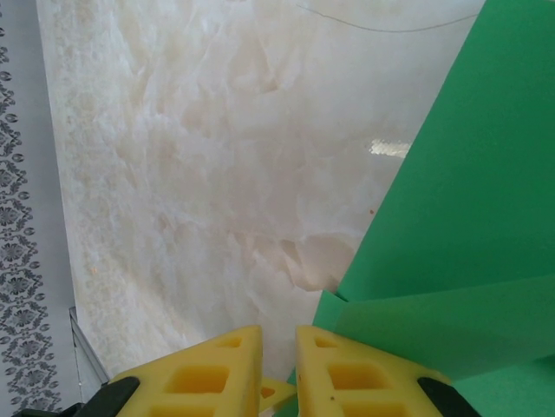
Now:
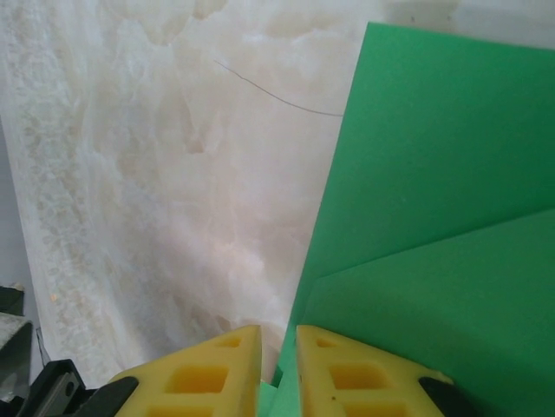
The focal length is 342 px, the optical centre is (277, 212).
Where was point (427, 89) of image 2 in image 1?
out of view
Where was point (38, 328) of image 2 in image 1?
[71, 308]
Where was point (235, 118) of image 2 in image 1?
[313, 52]
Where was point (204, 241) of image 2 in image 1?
[272, 172]
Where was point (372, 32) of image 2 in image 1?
out of view
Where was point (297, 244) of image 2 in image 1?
[370, 153]
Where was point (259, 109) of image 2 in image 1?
[338, 39]
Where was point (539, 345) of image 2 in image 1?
out of view
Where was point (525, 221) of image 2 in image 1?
out of view
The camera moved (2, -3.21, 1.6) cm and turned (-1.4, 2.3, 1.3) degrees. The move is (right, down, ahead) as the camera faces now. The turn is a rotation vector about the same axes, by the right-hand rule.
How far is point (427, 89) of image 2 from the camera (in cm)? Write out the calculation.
Same point in image 1: out of view, so can't triangulate
Depth by eye ~ 6.1 cm
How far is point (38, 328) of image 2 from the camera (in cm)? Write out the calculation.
Same point in image 1: (71, 308)
Lens distortion: small
Without the rotation = (71, 308) rotated by (1.4, -2.3, -1.3) degrees = (56, 306)
Parallax in y = 306 - 328 = -22 px
Pixels from centre = 306 - 212 = 94 px
Depth = (focal length * move down - pixels from centre * move ahead) / parallax = (342 * (-3.21) - 94 * 1.6) / (-22) = (-1097.82 - 150.4) / (-22) = -1248.22 / (-22) = 56.7 cm
